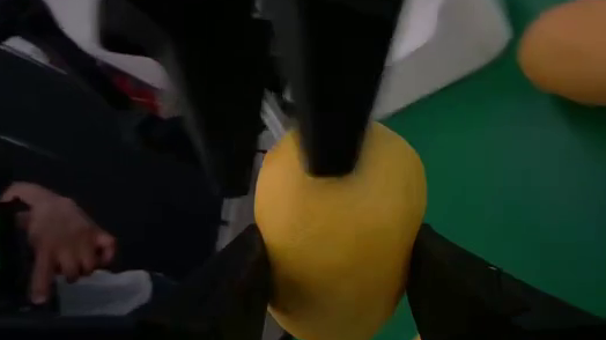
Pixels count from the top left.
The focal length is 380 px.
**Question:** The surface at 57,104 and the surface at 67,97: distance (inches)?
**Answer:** I'd say 2.7 inches.

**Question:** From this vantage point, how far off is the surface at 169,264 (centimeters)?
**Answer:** About 212.0 centimeters from the camera.

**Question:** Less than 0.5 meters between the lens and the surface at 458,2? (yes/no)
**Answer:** yes

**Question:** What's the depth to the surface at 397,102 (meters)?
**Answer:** 0.350 meters or so.

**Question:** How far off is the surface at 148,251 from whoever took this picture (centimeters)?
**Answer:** Somewhere near 207.9 centimeters.

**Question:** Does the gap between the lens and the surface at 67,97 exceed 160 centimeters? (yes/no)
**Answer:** yes

